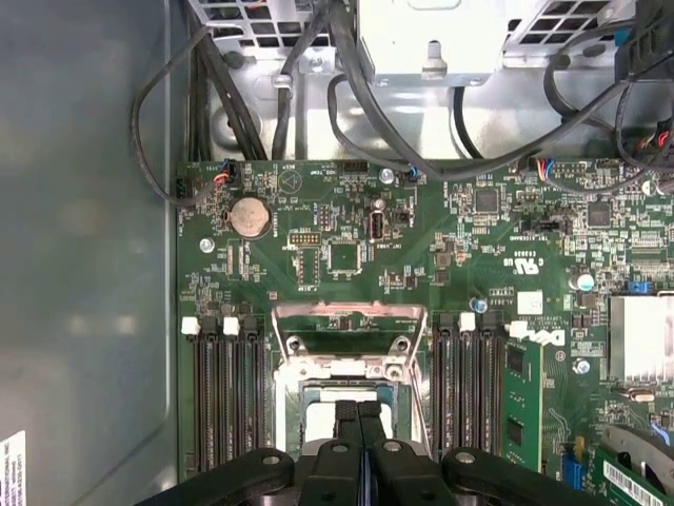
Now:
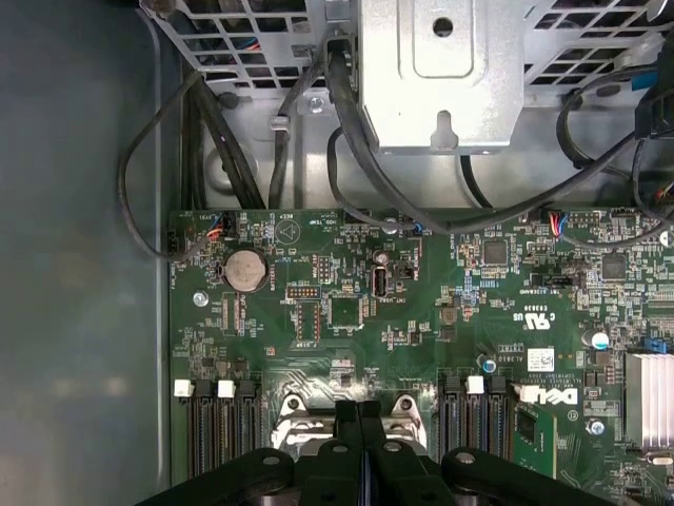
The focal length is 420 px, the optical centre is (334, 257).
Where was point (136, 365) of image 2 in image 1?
[146, 300]
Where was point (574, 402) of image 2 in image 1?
[562, 343]
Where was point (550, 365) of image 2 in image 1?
[538, 308]
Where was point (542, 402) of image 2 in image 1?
[531, 340]
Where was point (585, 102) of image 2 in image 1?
[572, 63]
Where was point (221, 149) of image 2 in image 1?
[227, 104]
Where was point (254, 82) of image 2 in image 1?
[258, 40]
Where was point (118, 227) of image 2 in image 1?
[131, 165]
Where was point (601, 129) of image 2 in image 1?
[587, 87]
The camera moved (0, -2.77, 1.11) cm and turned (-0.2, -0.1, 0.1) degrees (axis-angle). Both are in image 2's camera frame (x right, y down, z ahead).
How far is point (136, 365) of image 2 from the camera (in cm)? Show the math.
Match in image 1: (146, 300)
Lens distortion: small
With the camera's turn undone = (146, 300) rotated by (0.2, 0.1, -0.1) degrees = (147, 299)
Parallax in y = 299 - 365 = -66 px
Pixels from centre = 299 - 257 = 42 px
Depth = (focal length * move down - pixels from centre * move ahead) / parallax = (420 * (-2.77) - 42 * 1.11) / (-66) = (-1163.4 - 46.62) / (-66) = -1210.02 / (-66) = 18.3 cm
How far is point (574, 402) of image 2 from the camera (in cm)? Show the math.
Match in image 1: (562, 343)
Lens distortion: small
With the camera's turn undone = (562, 343) rotated by (0.2, 0.1, -0.1) degrees = (563, 341)
Parallax in y = 341 - 402 = -61 px
Pixels from centre = 341 - 257 = 84 px
Depth = (focal length * move down - pixels from centre * move ahead) / parallax = (420 * (-2.77) - 84 * 1.11) / (-61) = (-1163.4 - 93.24) / (-61) = -1256.64 / (-61) = 20.6 cm
